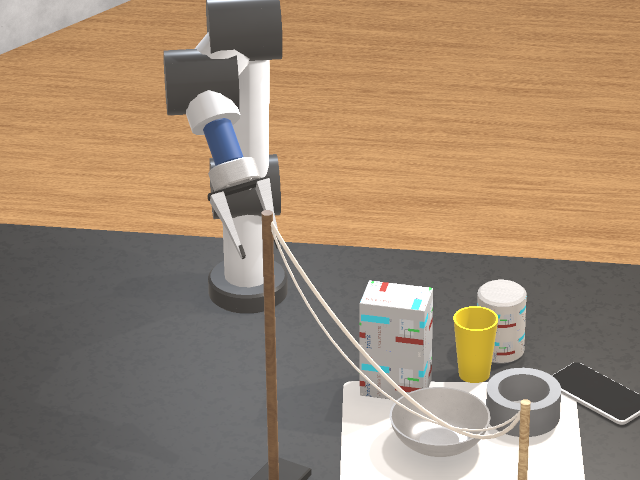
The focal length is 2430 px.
farther from camera: the bowl at x=447, y=409 than the spot at pixel x=638, y=224? True or false? Answer: False
What is the depth value of the can at x=508, y=317? Answer: 3.67 metres
Tell me the distance from the camera to the box at x=396, y=337. Answer: 3.57 metres
quick q: the spot at pixel x=594, y=388 under 3 metres from the cam? True or false? Answer: False
What is the Euclidean distance between the bowl at x=447, y=409 and the spot at pixel x=594, y=388? Answer: 0.23 metres
Which is the more faraway one, the spot at pixel x=225, y=33 or the spot at pixel x=498, y=194? Answer: The spot at pixel x=498, y=194
What depth would a depth sensor at the camera report for the spot at pixel x=389, y=314? Answer: 3.55 metres
